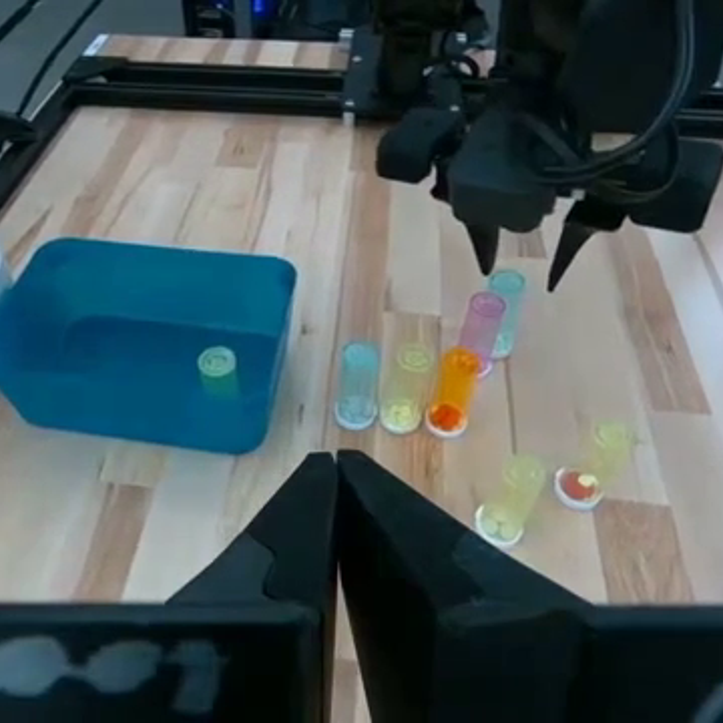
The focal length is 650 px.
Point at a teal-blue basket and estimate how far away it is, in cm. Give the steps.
Position in the image: (139, 332)
Edges: (118, 437), (146, 246)
Span in pixels = √((146 − 118)² + (437 − 246)²) = 193 px
True span ≈ 13.5 cm
Distance from the camera = focal length × true span / span in pixels = 650 × 13.5 / 193 = 45.5 cm
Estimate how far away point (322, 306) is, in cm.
50.5
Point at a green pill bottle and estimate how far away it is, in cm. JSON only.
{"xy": [219, 366], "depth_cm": 38.2}
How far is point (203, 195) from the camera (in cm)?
60.7
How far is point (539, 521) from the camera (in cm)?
37.9
